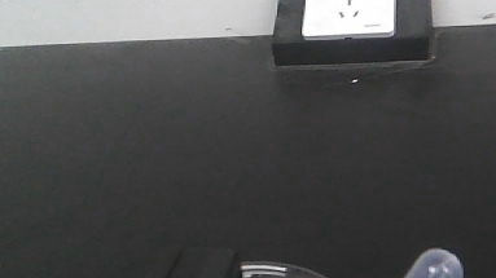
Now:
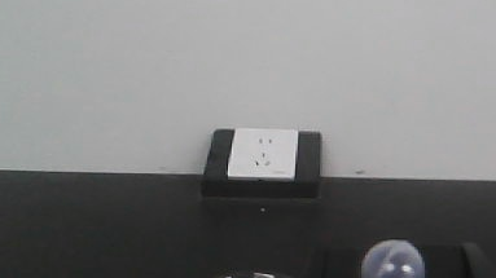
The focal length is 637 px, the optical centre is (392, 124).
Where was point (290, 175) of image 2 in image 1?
[389, 28]
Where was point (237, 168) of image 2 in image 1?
[316, 24]
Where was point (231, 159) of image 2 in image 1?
[306, 12]
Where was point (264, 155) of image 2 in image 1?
[351, 3]
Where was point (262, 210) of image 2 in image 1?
[353, 81]
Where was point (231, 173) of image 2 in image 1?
[307, 32]
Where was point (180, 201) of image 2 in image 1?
[246, 74]
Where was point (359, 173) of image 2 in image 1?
[486, 18]
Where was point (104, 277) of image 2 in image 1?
[131, 200]
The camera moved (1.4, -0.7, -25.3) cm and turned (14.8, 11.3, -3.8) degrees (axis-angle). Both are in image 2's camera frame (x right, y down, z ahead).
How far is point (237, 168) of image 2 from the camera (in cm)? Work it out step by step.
Same point in image 1: (316, 24)
Lens distortion: small
Corrected for the turn = (316, 24) rotated by (-14.8, -11.3, 3.8) degrees = (186, 180)
Parallax in x = 186 - 237 = -51 px
Pixels from centre = 186 - 392 = -206 px
Depth = (focal length * move right - pixels from centre * move ahead) / parallax = (637 * 1.4 - (-206) * (-25.3)) / (-51) = (891.8 - 5211.8) / (-51) = -4320 / (-51) = 84.7 cm
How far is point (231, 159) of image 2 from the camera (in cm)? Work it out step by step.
Same point in image 1: (306, 12)
Lens distortion: small
Corrected for the turn = (306, 12) rotated by (-14.8, -11.3, 3.8) degrees = (177, 167)
Parallax in x = 177 - 231 = -54 px
Pixels from centre = 177 - 392 = -215 px
Depth = (focal length * move right - pixels from centre * move ahead) / parallax = (637 * 1.4 - (-215) * (-25.3)) / (-54) = (891.8 - 5439.5) / (-54) = -4547.7 / (-54) = 84.2 cm
